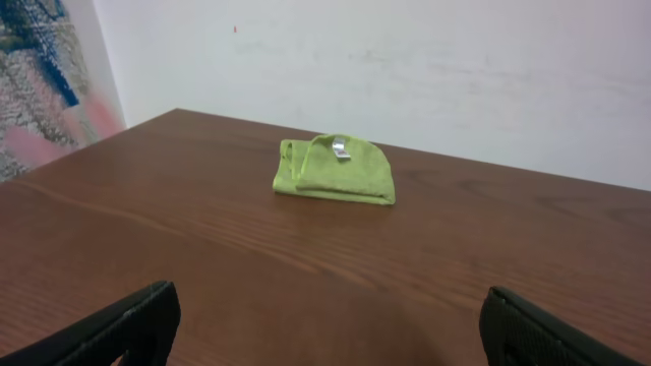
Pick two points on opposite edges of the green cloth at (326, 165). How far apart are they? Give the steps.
Actual span ≈ 15.9 cm
Edges: (281, 161), (390, 173)
Span in pixels = √((390 - 281)² + (173 - 161)²) = 110 px
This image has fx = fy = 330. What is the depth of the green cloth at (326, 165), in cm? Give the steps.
Depth = focal length · actual span / span in pixels = 330 · 15.9 / 110 = 47.7 cm
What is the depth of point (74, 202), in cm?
42.0
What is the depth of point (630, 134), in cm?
53.0
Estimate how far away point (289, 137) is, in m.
0.637
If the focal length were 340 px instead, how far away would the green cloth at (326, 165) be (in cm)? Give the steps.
Depth = focal length · actual span / span in pixels = 340 · 15.9 / 110 = 49.1 cm
